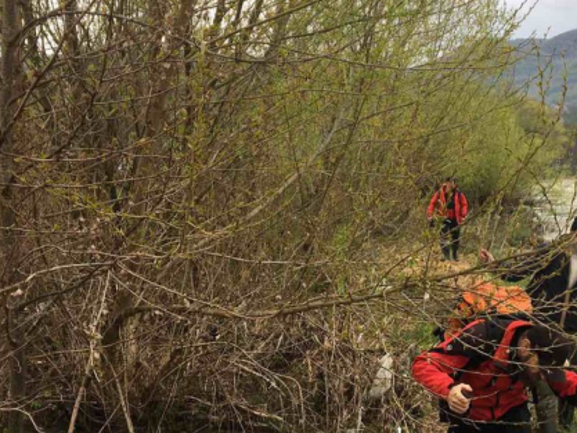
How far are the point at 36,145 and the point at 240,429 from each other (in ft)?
9.76

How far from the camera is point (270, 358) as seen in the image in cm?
592

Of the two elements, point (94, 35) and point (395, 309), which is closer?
point (395, 309)

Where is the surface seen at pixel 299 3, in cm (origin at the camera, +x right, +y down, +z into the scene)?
(7, -126, 418)

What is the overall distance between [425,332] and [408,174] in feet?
5.90

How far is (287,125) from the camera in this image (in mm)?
4861

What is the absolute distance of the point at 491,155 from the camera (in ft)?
62.3

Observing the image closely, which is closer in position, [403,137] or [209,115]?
[209,115]

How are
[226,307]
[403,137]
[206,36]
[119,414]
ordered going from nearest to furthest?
[206,36] < [226,307] < [119,414] < [403,137]

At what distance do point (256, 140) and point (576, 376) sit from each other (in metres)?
2.30

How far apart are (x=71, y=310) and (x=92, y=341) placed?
4.06 feet

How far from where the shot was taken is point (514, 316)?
3.66 m

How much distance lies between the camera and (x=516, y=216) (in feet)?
13.5

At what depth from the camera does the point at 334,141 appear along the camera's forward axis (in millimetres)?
5881

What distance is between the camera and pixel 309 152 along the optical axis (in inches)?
219

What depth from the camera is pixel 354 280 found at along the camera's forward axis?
16.9ft

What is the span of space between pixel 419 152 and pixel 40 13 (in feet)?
12.1

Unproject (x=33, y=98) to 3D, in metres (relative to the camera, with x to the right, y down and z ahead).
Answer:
(-1.32, -0.62, 3.84)

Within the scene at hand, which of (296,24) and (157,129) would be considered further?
(296,24)

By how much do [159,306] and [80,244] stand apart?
0.52 meters

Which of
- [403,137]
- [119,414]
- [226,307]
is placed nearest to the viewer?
[226,307]

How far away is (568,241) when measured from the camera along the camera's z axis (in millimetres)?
2876

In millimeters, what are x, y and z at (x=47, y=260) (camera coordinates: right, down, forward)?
(-1237, 229, 3793)
